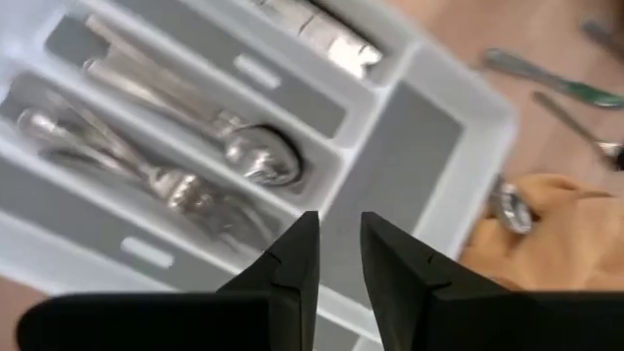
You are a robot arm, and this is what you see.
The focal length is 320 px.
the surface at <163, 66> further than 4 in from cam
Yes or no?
Yes.
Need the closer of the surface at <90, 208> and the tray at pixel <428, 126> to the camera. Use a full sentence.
Looking at the surface at <90, 208> and the tray at pixel <428, 126>, what sits nearer the lens is the surface at <90, 208>.
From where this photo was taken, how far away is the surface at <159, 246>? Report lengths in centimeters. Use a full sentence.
The z-distance from the camera to the surface at <159, 246> is 26.0 cm.
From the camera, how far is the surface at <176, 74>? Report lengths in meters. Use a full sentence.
Seen from the camera, the surface at <176, 74> lies at a depth of 0.252 m.
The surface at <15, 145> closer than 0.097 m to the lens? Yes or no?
No.
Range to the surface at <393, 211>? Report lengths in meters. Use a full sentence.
The surface at <393, 211> appears at a camera distance of 0.313 m.
